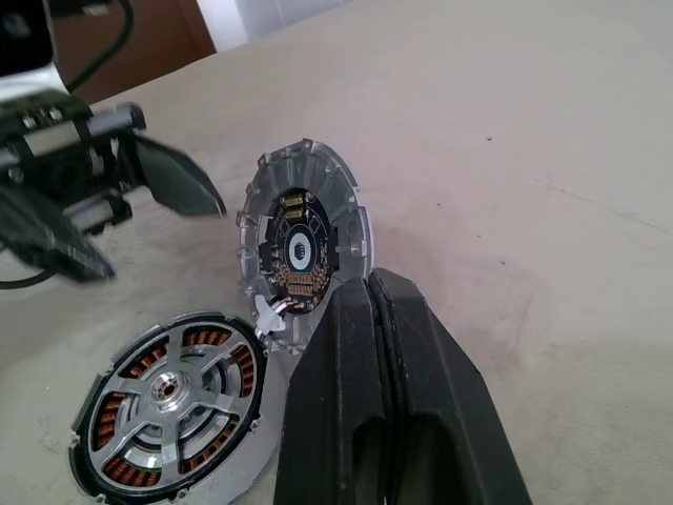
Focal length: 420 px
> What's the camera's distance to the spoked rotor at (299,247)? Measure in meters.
I'd say 0.16 m.
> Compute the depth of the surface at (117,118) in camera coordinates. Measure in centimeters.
The surface at (117,118) sits about 18 cm away.
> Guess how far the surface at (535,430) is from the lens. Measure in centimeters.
About 17 cm.
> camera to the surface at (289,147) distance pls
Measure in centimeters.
Somewhere near 16 cm.
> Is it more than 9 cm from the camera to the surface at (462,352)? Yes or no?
no
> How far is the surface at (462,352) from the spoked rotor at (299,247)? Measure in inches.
roughly 4 in
